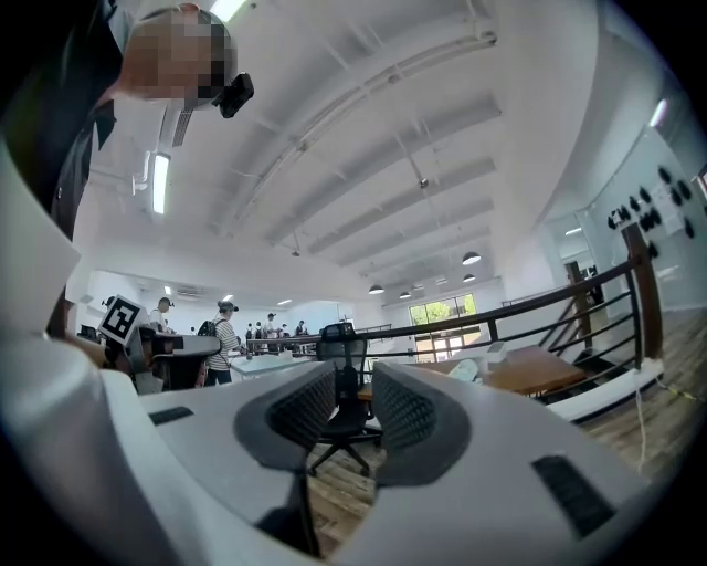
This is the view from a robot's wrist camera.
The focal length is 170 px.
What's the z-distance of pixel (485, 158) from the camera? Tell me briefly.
It's roughly 2.48 m from the lens.
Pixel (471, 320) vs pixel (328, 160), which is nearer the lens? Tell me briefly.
Going with pixel (471, 320).
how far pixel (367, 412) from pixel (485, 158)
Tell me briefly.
About 4.67 m.
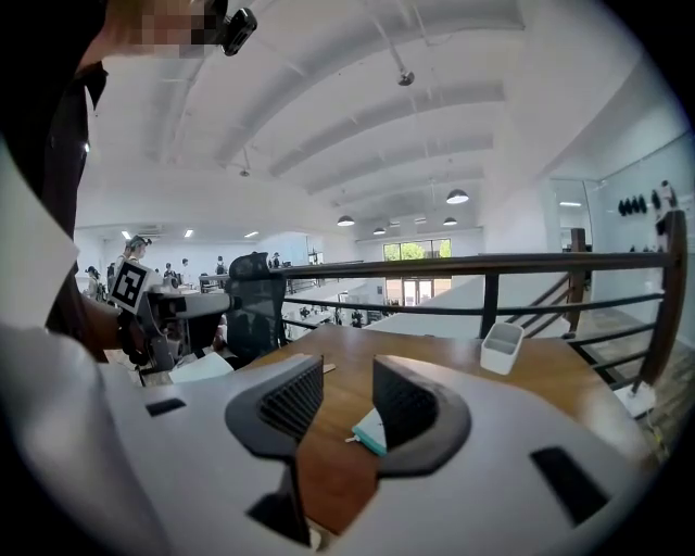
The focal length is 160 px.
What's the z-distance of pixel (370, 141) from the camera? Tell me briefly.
It's roughly 3.18 m from the lens.
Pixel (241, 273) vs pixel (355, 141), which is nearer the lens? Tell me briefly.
Going with pixel (241, 273).
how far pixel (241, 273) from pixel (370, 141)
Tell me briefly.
About 3.98 m.
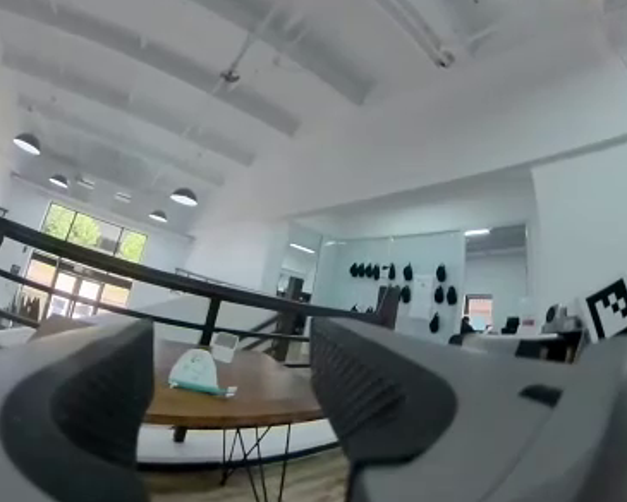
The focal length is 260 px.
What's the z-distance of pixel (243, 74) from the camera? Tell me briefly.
It's roughly 3.01 m from the lens.
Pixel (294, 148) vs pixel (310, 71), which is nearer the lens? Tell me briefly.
Going with pixel (310, 71).
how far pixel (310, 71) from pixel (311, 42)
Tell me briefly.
About 0.35 m.
